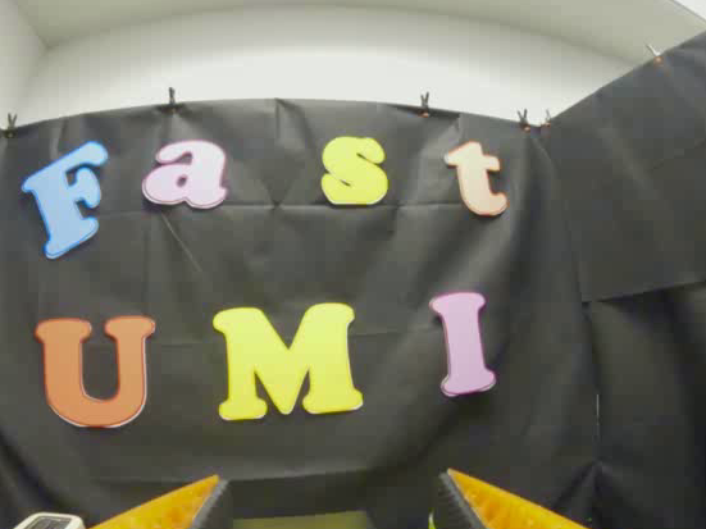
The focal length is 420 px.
What's farther from the viewpoint: the spot at pixel <58, 354> or the spot at pixel <369, 16>?
Answer:
Of the spot at pixel <58, 354> and the spot at pixel <369, 16>, the more remote from the camera is the spot at pixel <369, 16>.
For this image, determine the depth of the spot at pixel <195, 428>. A rough figure will do.
Answer:
In this image, the depth of the spot at pixel <195, 428> is roughly 33 inches.
What's the depth of the spot at pixel <320, 173> in this frame? A rough figure will do.
Answer:
The spot at pixel <320, 173> lies at roughly 48 inches from the camera.
